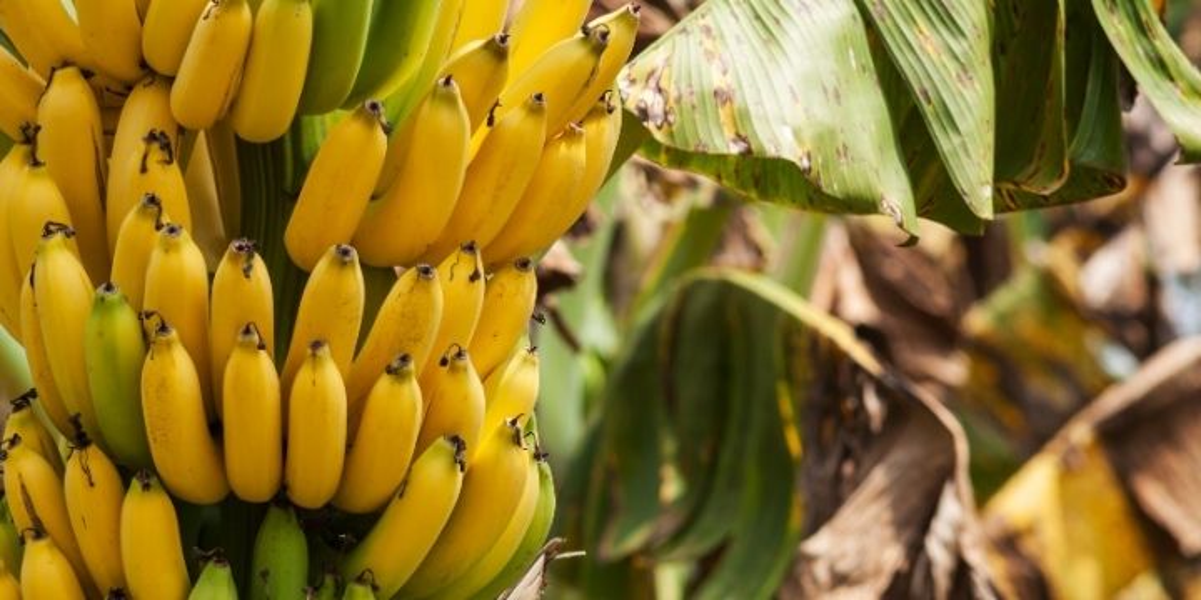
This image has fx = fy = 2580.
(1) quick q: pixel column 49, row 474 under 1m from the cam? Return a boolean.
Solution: False
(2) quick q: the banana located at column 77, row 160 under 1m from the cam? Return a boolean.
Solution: False
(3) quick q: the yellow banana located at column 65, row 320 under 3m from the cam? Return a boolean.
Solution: True
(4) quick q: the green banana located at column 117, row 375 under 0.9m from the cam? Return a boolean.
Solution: False
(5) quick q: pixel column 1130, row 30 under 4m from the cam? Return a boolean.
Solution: True
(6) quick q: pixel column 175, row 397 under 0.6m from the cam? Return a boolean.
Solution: False
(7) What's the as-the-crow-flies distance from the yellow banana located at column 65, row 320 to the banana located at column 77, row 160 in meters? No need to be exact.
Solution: 0.1m.
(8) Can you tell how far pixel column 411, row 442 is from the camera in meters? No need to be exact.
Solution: 1.4m.
